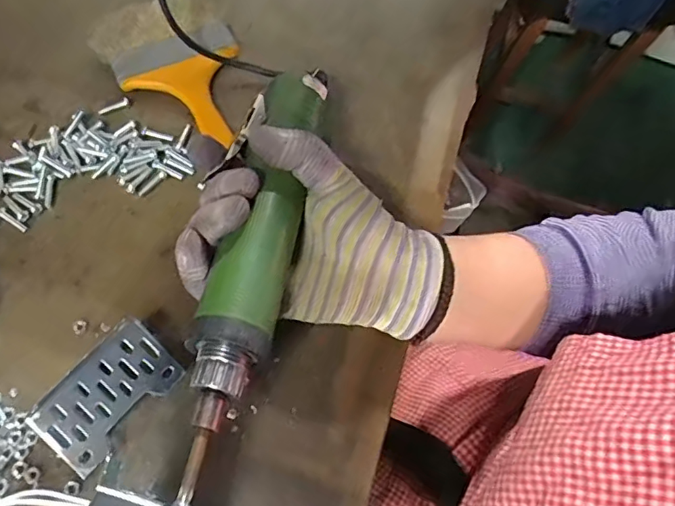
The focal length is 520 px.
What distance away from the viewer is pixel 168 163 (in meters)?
0.35

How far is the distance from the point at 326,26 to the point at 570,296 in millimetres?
272

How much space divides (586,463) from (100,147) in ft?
1.08

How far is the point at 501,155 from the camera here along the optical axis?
1.61m

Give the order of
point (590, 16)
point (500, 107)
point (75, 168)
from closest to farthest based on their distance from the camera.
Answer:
point (75, 168) → point (590, 16) → point (500, 107)

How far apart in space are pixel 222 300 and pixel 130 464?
115mm

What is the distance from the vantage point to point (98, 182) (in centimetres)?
34.3

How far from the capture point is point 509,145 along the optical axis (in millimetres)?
1566

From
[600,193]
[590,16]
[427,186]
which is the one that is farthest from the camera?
[600,193]

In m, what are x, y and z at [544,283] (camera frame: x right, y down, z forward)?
(0.117, 0.018, 0.325)

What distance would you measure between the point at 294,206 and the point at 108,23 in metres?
0.23

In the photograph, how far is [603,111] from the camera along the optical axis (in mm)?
1488

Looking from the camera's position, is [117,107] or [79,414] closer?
[79,414]

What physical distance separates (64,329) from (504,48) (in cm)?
125.3

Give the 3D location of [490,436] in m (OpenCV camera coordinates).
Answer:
(0.104, 0.128, 0.384)

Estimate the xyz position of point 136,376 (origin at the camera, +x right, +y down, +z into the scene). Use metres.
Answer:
(-0.112, 0.069, 0.275)

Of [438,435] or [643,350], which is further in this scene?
[438,435]

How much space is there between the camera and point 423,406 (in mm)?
428

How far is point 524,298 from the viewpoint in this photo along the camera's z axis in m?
0.32

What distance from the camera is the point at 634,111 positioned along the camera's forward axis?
1.52 m

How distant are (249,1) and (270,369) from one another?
1.009 feet

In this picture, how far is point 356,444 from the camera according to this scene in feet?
0.99

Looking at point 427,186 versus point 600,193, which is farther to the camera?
point 600,193
